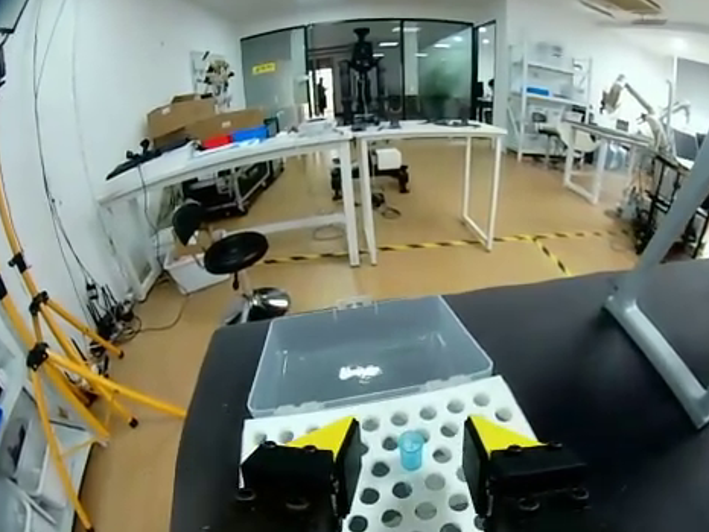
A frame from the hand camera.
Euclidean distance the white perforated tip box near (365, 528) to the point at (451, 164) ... 4.0 m
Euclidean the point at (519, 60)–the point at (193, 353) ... 4.9 m
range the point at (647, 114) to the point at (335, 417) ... 3.1 m
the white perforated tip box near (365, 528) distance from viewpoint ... 0.1 m
